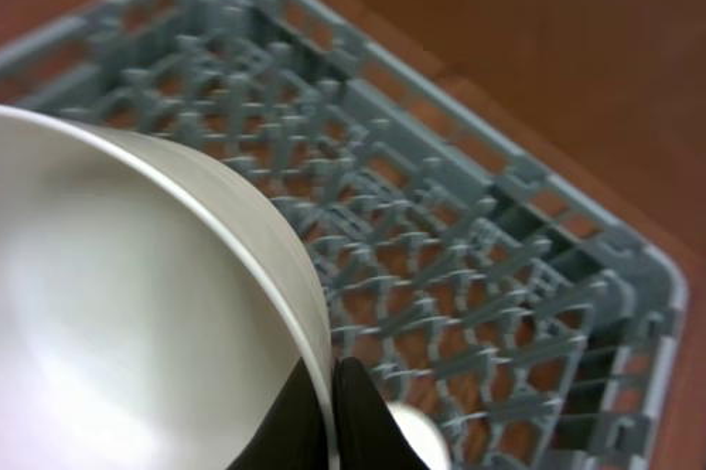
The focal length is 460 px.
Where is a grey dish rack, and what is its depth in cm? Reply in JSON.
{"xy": [507, 300], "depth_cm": 39.4}
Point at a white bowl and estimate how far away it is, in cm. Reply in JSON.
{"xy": [103, 320], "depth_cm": 13.8}
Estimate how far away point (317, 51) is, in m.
0.419
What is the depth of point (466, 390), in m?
0.361
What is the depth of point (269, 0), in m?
0.413
